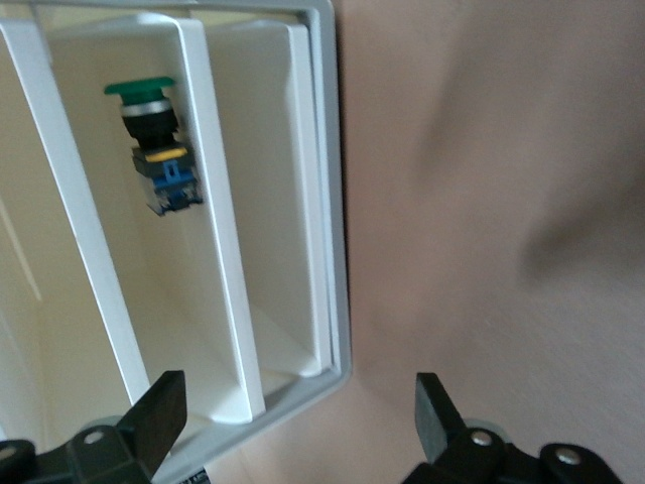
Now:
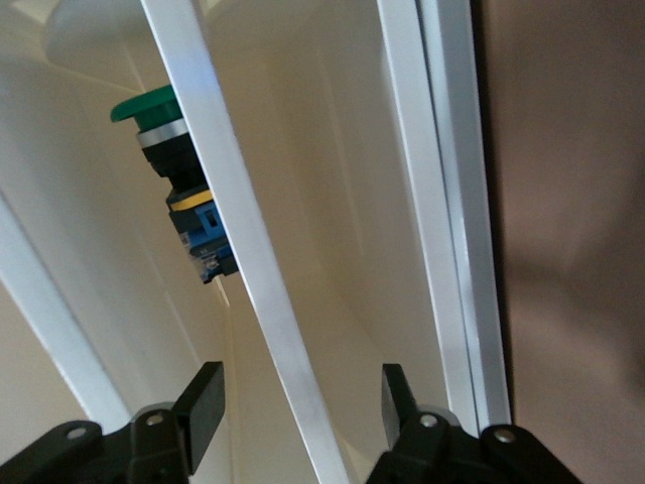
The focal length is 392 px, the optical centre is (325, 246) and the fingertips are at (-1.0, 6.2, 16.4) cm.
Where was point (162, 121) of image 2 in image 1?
[145, 100]
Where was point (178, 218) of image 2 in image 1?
[149, 166]
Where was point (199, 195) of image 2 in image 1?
[169, 152]
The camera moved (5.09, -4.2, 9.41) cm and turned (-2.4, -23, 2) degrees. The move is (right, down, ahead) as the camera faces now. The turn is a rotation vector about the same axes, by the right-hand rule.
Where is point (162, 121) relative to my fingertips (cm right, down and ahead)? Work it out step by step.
Match in image 1: (145, 100)
Lens distortion: small
Without the rotation = (145, 100) rotated by (2.4, 23, -2) degrees = (308, 99)
Parallax in x = 308 - 162 = 146 px
Pixels from centre = 308 - 325 = -17 px
Depth = (focal length · move right - pixels from centre · move ahead) / parallax = (392 · 5.09 - (-17) · 9.41) / 146 = (1995.28 - (-159.97)) / 146 = 2155.25 / 146 = 14.8 cm
Right of the camera = (x - centre x) · depth / focal length = (162 - 325) · 14.8 / 392 = -6.2 cm
Down from the camera = (y - centre y) · depth / focal length = (121 - 246) · 14.8 / 392 = -4.7 cm
From the fingertips = (right, down, depth) - fingertips = (-6.2, -4.7, 14.8) - (-1.0, 6.2, 16.4) = (-5.2, -10.9, -1.6) cm
Is that point where the fingertips would close? no
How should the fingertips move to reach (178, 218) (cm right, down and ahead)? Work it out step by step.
Match in image 1: (149, 166)
Lens distortion: small
Without the rotation = (149, 166) rotated by (2.4, 23, -2) degrees = (314, 160)
Parallax in x = 314 - 178 = 136 px
Pixels from centre = 314 - 325 = -11 px
Depth = (focal length · move right - pixels from centre · move ahead) / parallax = (392 · 5.09 - (-11) · 9.41) / 136 = (1995.28 - (-103.51)) / 136 = 2098.79 / 136 = 15.4 cm
Right of the camera = (x - centre x) · depth / focal length = (178 - 325) · 15.4 / 392 = -5.8 cm
Down from the camera = (y - centre y) · depth / focal length = (218 - 246) · 15.4 / 392 = -1.1 cm
From the fingertips = (right, down, depth) - fingertips = (-5.8, -1.1, 15.4) - (-1.0, 6.2, 16.4) = (-4.8, -7.3, -1.0) cm
Is that point where the fingertips would close? no
